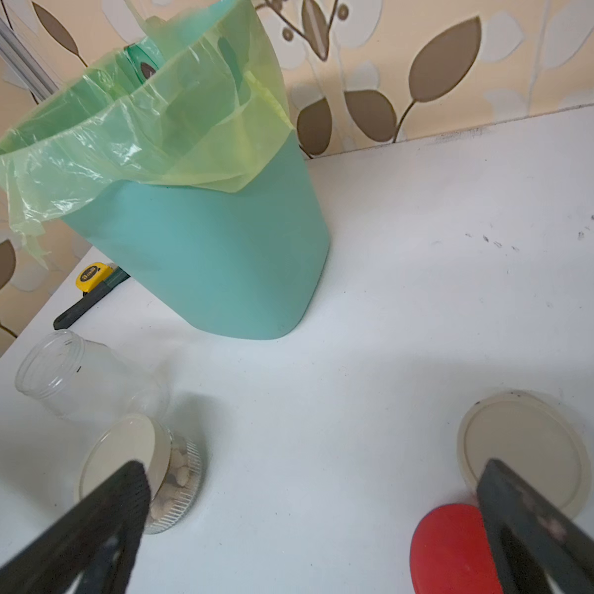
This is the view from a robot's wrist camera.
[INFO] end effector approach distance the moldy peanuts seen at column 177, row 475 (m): 0.13
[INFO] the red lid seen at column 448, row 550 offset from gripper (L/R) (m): right by 0.08
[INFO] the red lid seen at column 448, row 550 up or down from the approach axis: down
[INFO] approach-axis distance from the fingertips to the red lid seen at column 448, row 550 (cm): 6
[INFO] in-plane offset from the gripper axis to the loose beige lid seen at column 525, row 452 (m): right by 0.15, then down by 0.11
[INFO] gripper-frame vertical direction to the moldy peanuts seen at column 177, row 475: down
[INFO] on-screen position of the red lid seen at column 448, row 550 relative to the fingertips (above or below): below
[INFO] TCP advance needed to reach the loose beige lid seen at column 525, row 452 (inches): 4
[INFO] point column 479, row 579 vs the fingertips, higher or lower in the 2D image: lower
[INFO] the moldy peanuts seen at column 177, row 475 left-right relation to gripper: left
